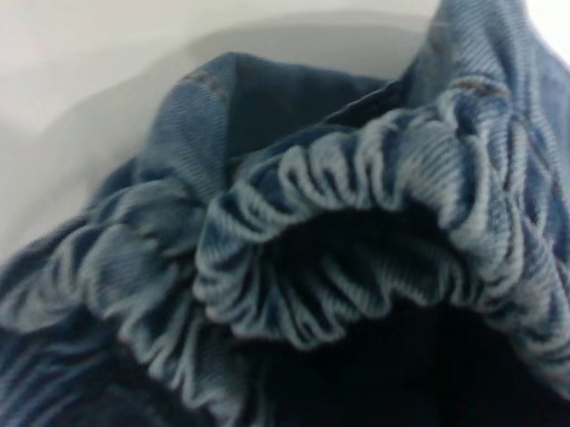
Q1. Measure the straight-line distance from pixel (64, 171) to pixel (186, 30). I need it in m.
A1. Pixel (186, 30) lies at a distance from pixel (64, 171) of about 0.086 metres.

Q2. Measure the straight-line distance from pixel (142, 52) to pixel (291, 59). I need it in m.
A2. Pixel (291, 59) lies at a distance from pixel (142, 52) of about 0.081 metres.

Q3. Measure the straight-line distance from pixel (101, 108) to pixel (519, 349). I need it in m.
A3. Pixel (519, 349) lies at a distance from pixel (101, 108) of about 0.184 metres.

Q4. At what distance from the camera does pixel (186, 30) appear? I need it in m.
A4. Looking through the camera, pixel (186, 30) is about 0.250 metres away.

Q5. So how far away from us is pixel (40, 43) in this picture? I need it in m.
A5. The estimated depth of pixel (40, 43) from the camera is 0.214 metres.

